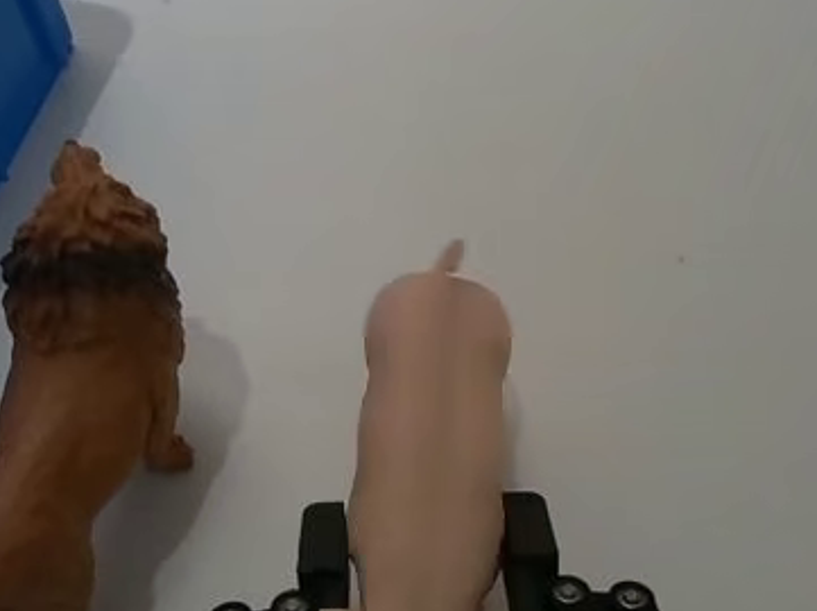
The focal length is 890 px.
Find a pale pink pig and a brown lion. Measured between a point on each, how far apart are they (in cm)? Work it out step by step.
Pale pink pig: at (426, 415), depth: about 16.4 cm
Brown lion: at (89, 415), depth: about 16.0 cm
Difference across the image: about 6.1 cm
Depth difference = 16.4 - 16.0 = 0.4 cm
Straight-line distance = sqrt(difference across the image^2 + depth difference^2) = sqrt(6.1^2 + 0.4^2) = 6.1 cm
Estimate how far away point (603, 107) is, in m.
0.266
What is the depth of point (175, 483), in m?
0.207
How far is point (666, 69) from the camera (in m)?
0.273
